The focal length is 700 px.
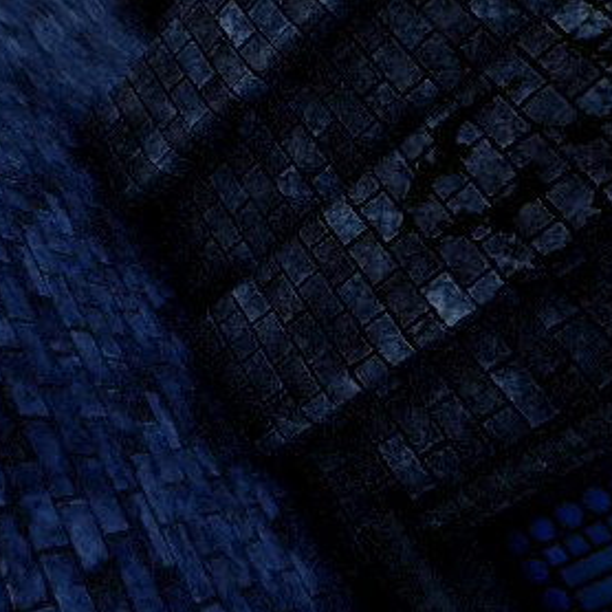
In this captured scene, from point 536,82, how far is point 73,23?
5.13 m

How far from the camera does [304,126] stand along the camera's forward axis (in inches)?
185

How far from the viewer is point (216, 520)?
3499 mm

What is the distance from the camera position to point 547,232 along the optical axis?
372 centimetres

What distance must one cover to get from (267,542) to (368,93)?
275cm

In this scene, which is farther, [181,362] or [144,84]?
[144,84]

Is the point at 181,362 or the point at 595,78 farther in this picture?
the point at 181,362

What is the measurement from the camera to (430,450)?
4103 mm

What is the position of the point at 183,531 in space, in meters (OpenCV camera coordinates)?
(-0.59, 1.05, 3.22)

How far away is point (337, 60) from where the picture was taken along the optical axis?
4.65m

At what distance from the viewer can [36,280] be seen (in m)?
3.53

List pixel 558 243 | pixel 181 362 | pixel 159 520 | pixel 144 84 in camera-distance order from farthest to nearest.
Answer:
pixel 144 84, pixel 181 362, pixel 558 243, pixel 159 520

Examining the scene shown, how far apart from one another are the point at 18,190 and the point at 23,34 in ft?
8.10

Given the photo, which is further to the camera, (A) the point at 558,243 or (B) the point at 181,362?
(B) the point at 181,362

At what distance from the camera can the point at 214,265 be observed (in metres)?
4.86

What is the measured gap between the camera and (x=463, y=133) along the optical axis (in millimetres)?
3951

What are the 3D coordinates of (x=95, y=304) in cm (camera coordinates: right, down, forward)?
(-121, -1, 386)

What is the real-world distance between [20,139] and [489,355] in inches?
125

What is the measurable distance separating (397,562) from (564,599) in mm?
1036

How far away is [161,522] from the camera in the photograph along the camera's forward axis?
313 cm

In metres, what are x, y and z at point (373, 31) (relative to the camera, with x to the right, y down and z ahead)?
(0.37, -1.71, 4.57)

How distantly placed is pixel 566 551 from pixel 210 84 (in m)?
3.54

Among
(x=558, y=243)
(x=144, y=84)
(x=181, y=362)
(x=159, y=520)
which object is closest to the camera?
(x=159, y=520)
